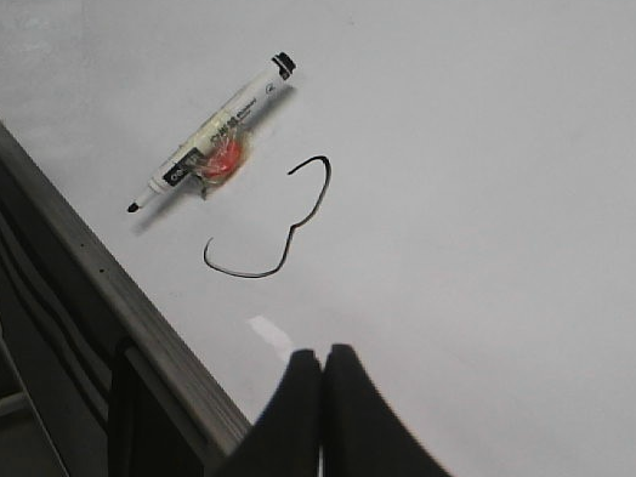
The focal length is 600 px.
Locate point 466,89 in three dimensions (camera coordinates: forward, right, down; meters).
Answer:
(0.328, 0.082, -0.082)

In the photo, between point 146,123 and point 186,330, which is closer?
point 186,330

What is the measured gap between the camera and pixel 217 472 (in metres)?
0.073

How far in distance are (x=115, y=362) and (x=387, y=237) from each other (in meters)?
0.185

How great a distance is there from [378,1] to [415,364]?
23.7 cm

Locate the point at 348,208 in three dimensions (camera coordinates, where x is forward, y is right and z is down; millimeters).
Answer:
(326, 17, -17)

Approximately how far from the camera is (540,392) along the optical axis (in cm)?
24.9

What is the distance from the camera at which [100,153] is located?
0.431 m

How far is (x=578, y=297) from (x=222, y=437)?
0.577 ft

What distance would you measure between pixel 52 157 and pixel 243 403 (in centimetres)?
26.4

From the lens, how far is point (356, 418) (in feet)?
0.281

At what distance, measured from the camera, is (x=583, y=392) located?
9.54 inches

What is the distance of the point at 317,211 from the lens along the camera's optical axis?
0.333 meters

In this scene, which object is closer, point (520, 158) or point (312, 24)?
point (520, 158)

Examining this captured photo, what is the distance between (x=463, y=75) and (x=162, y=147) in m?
0.203

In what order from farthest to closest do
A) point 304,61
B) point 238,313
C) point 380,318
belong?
1. point 304,61
2. point 238,313
3. point 380,318

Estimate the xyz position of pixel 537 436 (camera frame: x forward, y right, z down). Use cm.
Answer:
(24.3, 8.8, 7.9)

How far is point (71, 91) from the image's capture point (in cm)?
48.2

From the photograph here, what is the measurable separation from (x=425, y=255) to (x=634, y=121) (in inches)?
4.53

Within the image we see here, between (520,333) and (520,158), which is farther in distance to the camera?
(520,158)

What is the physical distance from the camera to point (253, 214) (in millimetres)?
350

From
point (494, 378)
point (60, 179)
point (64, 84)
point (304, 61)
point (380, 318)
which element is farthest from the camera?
point (64, 84)

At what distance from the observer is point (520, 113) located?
0.308 meters
